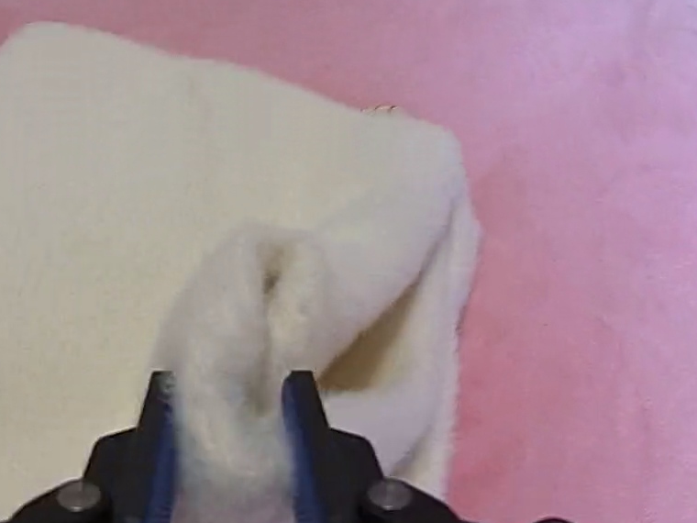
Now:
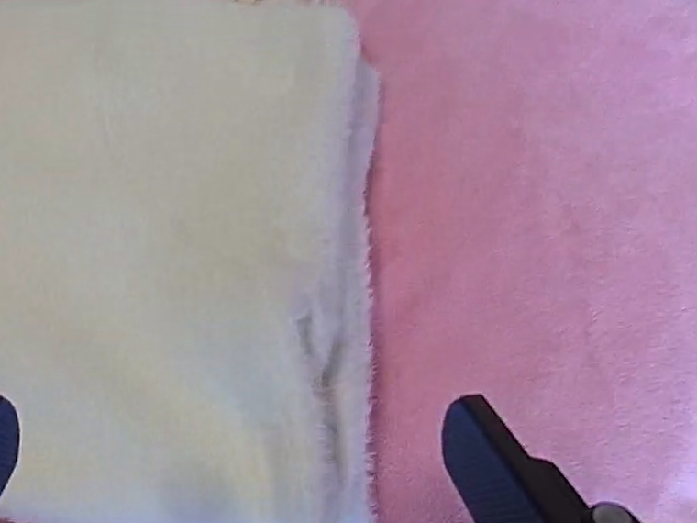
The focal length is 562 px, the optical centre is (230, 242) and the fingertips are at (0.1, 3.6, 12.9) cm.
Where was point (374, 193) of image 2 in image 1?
[464, 352]
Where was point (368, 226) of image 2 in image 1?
[455, 384]
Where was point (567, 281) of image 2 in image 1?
[634, 477]
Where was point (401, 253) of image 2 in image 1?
[483, 420]
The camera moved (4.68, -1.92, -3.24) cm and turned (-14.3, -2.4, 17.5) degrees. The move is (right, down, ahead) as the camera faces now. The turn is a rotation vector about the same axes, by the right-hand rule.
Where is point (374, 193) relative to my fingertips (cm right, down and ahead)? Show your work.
In image 1: (464, 352)
Lens distortion: too large to triangulate
Depth by eye ≈ 26.7 cm
Right of the camera ≈ 7.0 cm
Down from the camera ≈ -2.4 cm
From the fingertips = (right, down, depth) - fingertips = (7.0, -2.4, 26.7) - (0.1, 3.6, 12.9) = (6.9, -6.0, 13.8) cm
Between the fingers? no
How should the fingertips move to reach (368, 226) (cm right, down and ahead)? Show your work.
In image 1: (455, 384)
Lens distortion: too large to triangulate
Depth by eye ≈ 25.7 cm
Right of the camera = (x - centre x) × depth / focal length = (368 - 230) × 25.7 / 562 = 6.3 cm
Down from the camera = (y - centre y) × depth / focal length = (226 - 242) × 25.7 / 562 = -0.7 cm
From the fingertips = (right, down, depth) - fingertips = (6.3, -0.7, 25.7) - (0.1, 3.6, 12.9) = (6.2, -4.3, 12.8) cm
Between the fingers? no
